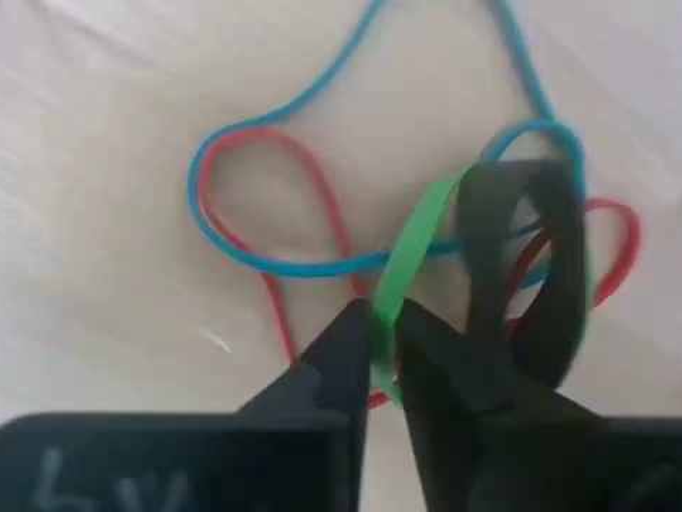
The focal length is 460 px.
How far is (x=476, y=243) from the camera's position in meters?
0.10

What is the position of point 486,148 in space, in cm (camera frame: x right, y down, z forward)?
(3.4, -2.5, 10.8)

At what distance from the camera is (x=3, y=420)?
10.6 centimetres

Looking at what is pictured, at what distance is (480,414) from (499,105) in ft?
0.24

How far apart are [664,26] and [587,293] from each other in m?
0.07

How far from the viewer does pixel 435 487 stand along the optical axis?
0.266 feet

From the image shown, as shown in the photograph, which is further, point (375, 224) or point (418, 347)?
point (375, 224)

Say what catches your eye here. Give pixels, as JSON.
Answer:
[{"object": "green band", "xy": [395, 270]}, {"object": "black band", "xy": [534, 248]}]

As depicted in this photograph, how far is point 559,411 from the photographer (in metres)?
0.06

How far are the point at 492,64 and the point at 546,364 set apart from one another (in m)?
0.07

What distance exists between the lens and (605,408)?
0.430 ft

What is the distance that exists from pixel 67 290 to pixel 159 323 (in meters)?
0.02

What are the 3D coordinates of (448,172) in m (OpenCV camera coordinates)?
(0.025, -0.019, 0.108)

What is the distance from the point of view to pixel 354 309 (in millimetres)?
102

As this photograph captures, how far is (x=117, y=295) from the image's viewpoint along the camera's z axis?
0.10 m

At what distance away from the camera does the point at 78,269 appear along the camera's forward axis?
3.95 inches

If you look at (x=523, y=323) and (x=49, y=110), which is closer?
(x=49, y=110)
